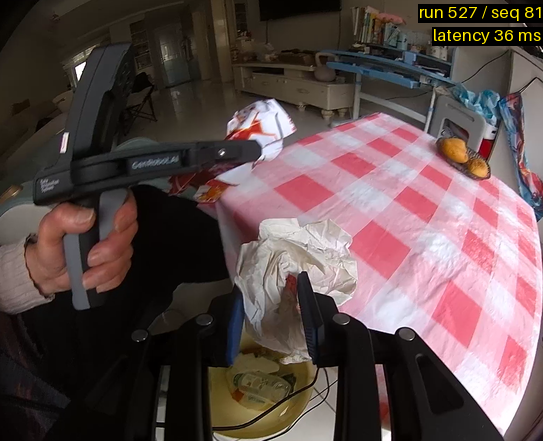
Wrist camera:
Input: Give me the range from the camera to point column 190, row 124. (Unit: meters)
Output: Around 1.77 meters.
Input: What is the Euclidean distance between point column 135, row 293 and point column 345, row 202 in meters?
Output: Around 0.28 meters.
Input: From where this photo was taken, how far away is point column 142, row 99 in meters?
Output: Around 1.89 meters.
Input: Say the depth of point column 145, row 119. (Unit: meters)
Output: Around 2.24 meters.
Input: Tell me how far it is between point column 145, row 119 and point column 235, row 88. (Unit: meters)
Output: Around 1.25 meters.
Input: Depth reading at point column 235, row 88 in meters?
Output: Around 2.46 meters.
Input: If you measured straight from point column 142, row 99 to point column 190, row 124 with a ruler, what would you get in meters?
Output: Around 0.91 meters.
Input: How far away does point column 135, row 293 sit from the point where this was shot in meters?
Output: Around 0.21 meters.
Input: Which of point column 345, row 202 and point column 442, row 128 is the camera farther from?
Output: Point column 442, row 128.
